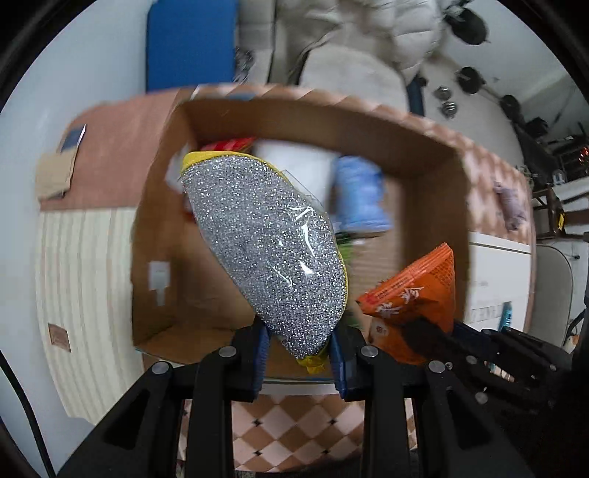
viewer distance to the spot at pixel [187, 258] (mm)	262
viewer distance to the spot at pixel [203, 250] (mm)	266
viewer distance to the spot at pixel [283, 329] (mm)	93
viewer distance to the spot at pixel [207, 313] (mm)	260
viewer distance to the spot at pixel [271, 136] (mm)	241
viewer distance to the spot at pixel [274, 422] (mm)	270
